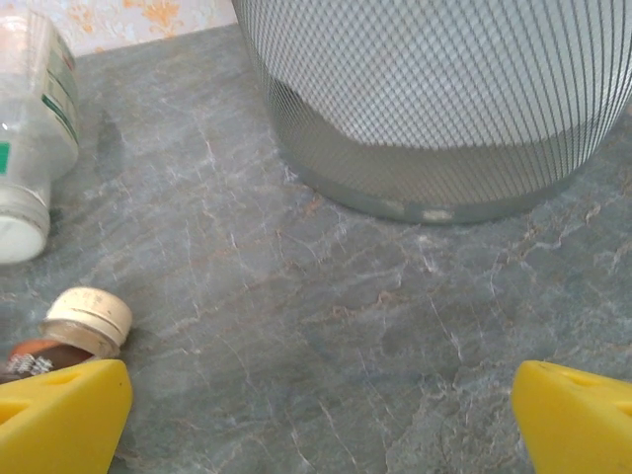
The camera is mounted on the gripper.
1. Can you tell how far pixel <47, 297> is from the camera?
Approximately 20.3cm.
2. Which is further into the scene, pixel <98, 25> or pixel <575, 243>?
Pixel <98, 25>, it's more distant.
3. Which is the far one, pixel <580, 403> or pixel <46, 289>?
It would be pixel <46, 289>.
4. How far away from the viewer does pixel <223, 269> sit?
20.3cm, roughly.
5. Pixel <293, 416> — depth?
It's about 15.5cm away.
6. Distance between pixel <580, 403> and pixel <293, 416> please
Roughly 11.1cm in a straight line.
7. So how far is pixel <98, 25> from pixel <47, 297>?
I'd say 29.7cm.
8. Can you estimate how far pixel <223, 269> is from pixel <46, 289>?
Roughly 9.7cm.
